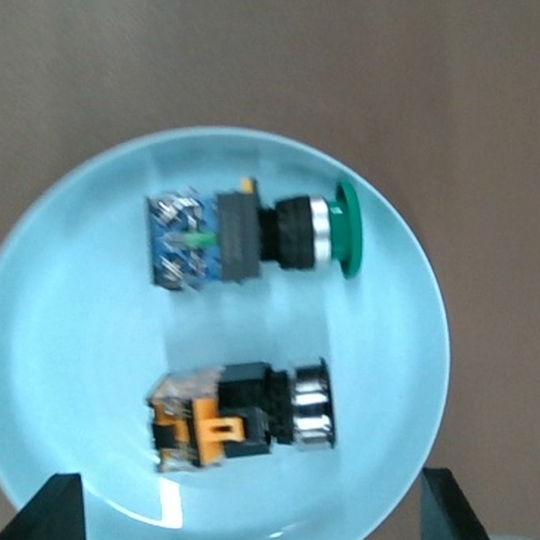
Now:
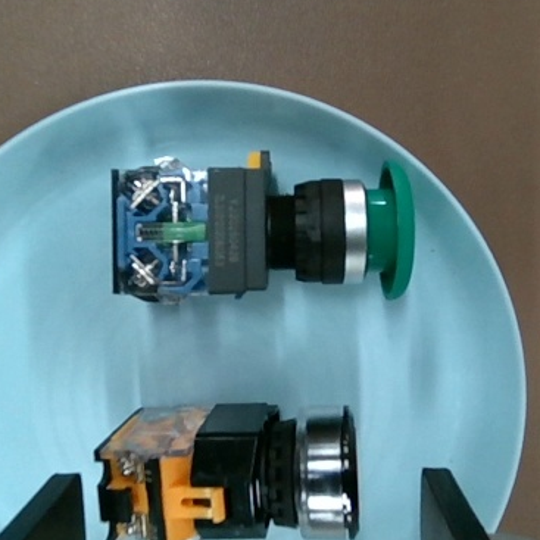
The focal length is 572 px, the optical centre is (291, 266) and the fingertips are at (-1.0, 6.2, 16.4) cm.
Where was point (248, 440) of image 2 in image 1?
[255, 385]
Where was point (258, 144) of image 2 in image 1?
[244, 171]
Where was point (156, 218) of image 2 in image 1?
[181, 231]
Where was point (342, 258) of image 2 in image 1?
[312, 252]
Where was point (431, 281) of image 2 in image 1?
[377, 265]
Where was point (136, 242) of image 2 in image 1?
[167, 249]
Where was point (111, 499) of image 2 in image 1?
[160, 432]
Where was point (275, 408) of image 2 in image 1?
[269, 364]
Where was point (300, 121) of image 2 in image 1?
[276, 153]
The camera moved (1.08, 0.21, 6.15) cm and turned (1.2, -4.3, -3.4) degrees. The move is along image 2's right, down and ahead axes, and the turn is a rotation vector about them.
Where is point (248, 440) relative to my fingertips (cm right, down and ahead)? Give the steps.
In image 1: (255, 385)
Lens distortion: small
Without the rotation = (255, 385) rotated by (-1.2, 4.3, 3.4) degrees = (291, 396)
Disparity in y = 396 - 440 = -44 px
Pixels from centre = 396 - 266 = 130 px
Depth = (focal length * move down - pixels from centre * move ahead) / disparity = (572 * 0.21 - 130 * 6.15) / (-44) = (120.12 - 799.5) / (-44) = -679.38 / (-44) = 15.4 cm
Right of the camera = (x - centre x) * depth / focal length = (248 - 291) * 15.4 / 572 = -1.2 cm
Down from the camera = (y - centre y) * depth / focal length = (440 - 266) * 15.4 / 572 = 4.7 cm
Offset = (right, down, depth) - fingertips = (-1.2, 4.7, 15.4) - (-1.0, 6.2, 16.4) = (-0.2, -1.5, -1.0) cm
Is that point where the fingertips would close? maybe
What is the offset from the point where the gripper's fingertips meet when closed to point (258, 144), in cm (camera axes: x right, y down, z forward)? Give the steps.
In image 1: (244, 171)
Lens distortion: small
Without the rotation = (244, 171) rotated by (-1.2, 4.3, 3.4) degrees = (292, 182)
Disparity in y = 182 - 144 = 38 px
Pixels from centre = 182 - 266 = -84 px
Depth = (focal length * move down - pixels from centre * move ahead) / disparity = (572 * 0.21 - (-84) * 6.15) / 38 = (120.12 - (-516.6)) / 38 = 636.72 / 38 = 16.8 cm
Right of the camera = (x - centre x) * depth / focal length = (258 - 291) * 16.8 / 572 = -1.0 cm
Down from the camera = (y - centre y) * depth / focal length = (144 - 266) * 16.8 / 572 = -3.6 cm
Offset = (right, down, depth) - fingertips = (-1.0, -3.6, 16.8) - (-1.0, 6.2, 16.4) = (0.0, -9.8, 0.4) cm
Is that point where the fingertips would close? no
